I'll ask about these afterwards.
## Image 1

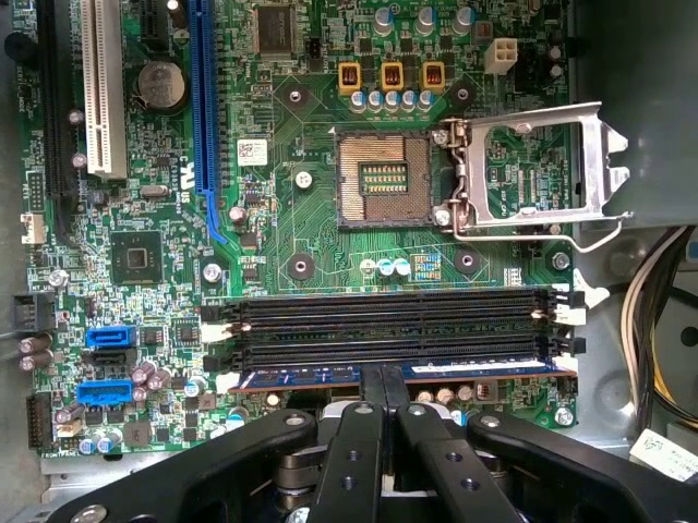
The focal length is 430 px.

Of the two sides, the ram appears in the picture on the right.
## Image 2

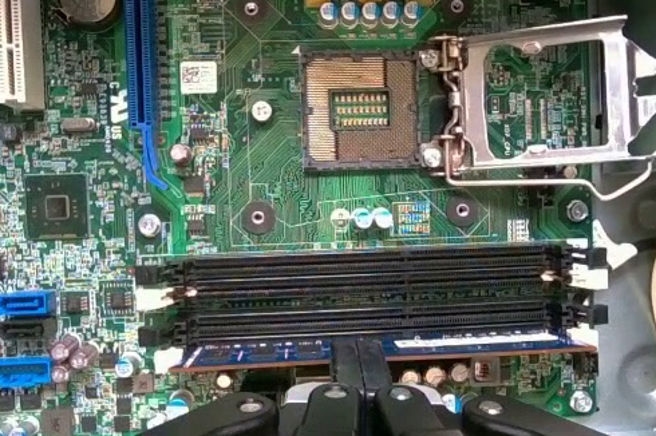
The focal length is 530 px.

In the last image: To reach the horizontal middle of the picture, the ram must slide left.
